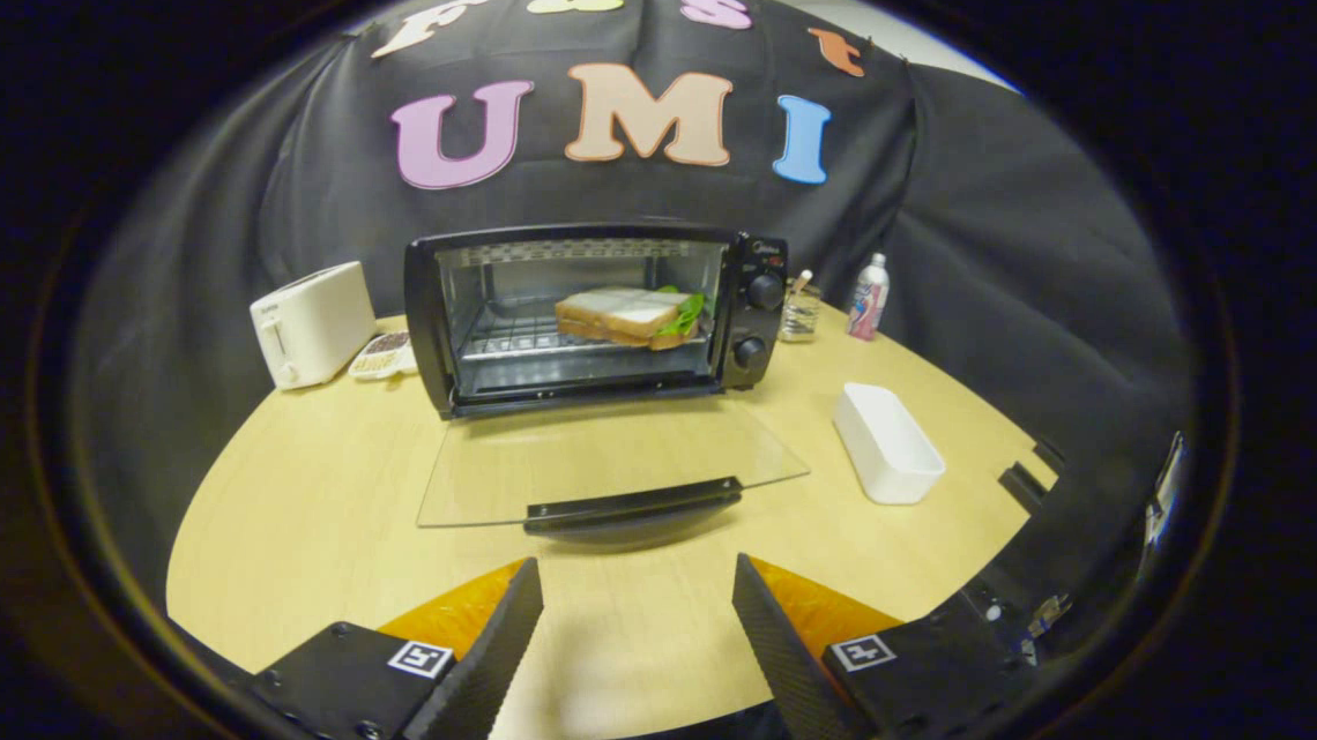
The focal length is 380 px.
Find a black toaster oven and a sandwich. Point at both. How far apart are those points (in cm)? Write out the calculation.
Black toaster oven: pixel (498, 358), depth ≈ 37.8 cm
Sandwich: pixel (637, 318), depth ≈ 33.1 cm
Offset in the image plane ≈ 15.1 cm
Depth offset = 37.8 - 33.1 = 4.7 cm
Distance = √(offset in the image plane² + depth offset²) = √(15.1² + 4.7²) = 15.8 cm
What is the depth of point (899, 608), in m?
0.183
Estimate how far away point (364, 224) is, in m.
0.538
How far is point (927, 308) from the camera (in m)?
0.795
